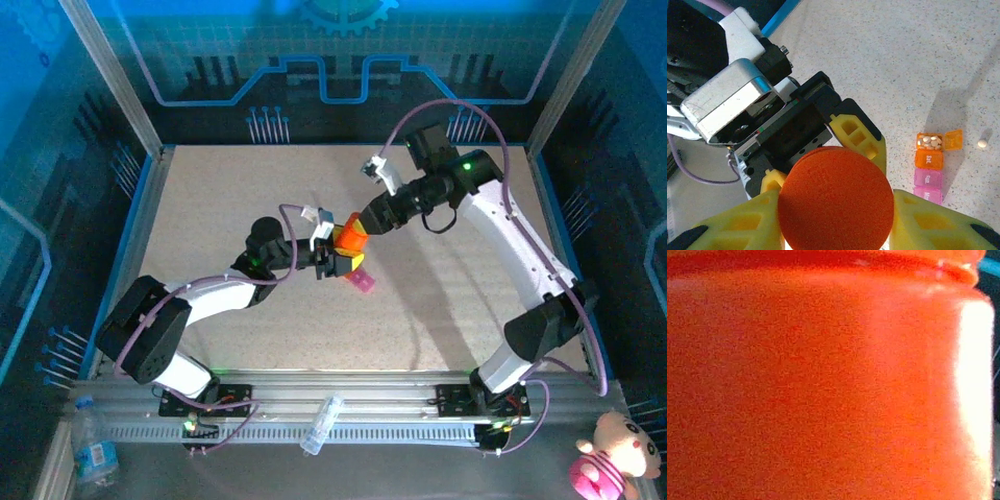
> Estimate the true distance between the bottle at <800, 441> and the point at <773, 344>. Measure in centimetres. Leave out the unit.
1.0
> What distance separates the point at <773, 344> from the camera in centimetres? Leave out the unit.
4.5
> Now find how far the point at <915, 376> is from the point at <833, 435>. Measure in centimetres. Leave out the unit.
1.1
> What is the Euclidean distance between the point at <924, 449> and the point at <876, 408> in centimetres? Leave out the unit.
0.8
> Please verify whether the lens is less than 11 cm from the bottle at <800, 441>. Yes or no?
Yes
